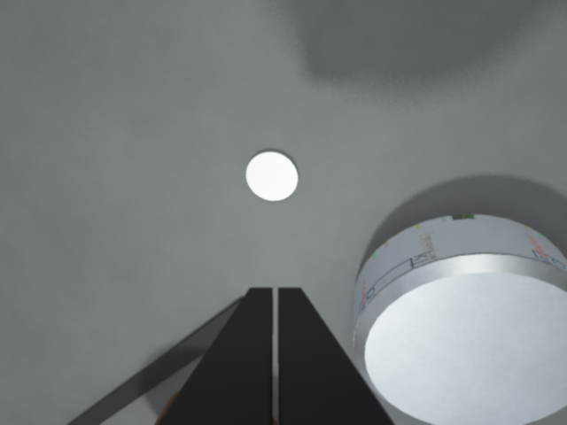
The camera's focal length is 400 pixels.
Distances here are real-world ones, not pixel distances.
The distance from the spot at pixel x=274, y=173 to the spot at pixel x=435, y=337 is 8.3 cm.
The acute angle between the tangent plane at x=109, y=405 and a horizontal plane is 0 degrees.
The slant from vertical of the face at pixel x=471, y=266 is 45 degrees.
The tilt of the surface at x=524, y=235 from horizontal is 90 degrees.
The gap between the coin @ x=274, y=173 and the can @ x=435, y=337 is 4.1 cm.
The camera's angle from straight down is 30 degrees.
